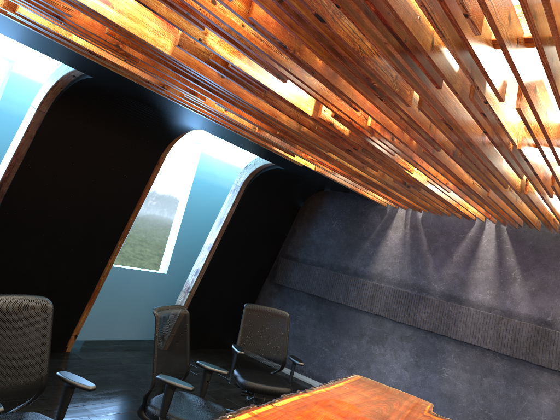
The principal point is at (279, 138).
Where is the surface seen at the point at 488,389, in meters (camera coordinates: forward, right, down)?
(6.10, 2.65, 3.20)

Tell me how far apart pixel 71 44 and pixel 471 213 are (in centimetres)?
514

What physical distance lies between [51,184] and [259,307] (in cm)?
268

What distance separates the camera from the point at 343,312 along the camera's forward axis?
7556 millimetres

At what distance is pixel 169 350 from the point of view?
3.79 m

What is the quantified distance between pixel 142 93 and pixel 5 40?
2261mm

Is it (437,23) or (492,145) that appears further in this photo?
(492,145)

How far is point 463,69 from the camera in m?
2.29

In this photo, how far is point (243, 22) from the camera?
8.41 feet

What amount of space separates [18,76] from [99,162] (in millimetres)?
1557

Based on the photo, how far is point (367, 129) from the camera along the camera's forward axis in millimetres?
3709

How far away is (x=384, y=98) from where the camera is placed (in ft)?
9.78

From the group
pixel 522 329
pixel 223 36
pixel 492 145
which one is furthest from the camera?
pixel 522 329

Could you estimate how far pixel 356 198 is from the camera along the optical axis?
26.4 feet

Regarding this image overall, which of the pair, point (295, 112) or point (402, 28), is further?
point (295, 112)

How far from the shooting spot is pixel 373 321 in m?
7.23

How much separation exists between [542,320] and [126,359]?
5.39 metres

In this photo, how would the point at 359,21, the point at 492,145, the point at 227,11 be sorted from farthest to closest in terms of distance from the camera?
1. the point at 492,145
2. the point at 227,11
3. the point at 359,21

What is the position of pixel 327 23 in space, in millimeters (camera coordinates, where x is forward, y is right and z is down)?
(2197, 219, -526)

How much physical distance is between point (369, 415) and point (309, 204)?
16.2 feet

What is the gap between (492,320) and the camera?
20.7 ft

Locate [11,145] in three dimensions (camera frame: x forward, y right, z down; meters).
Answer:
(5.01, -2.81, 0.07)

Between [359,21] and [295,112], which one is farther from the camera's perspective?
[295,112]
